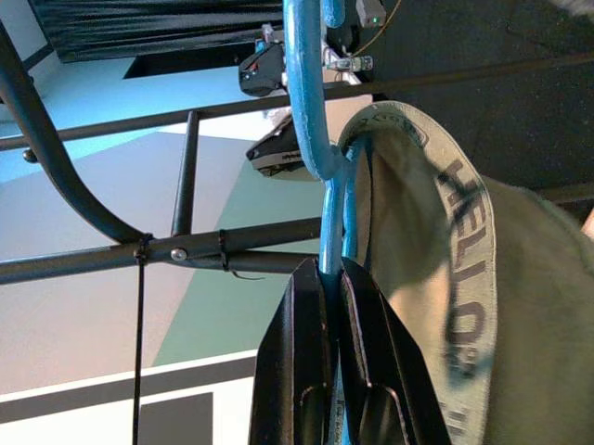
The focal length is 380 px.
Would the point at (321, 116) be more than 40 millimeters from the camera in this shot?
Yes.
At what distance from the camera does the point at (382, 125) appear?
Approximately 137 millimeters.
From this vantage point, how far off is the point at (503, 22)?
Approximately 980 millimeters.
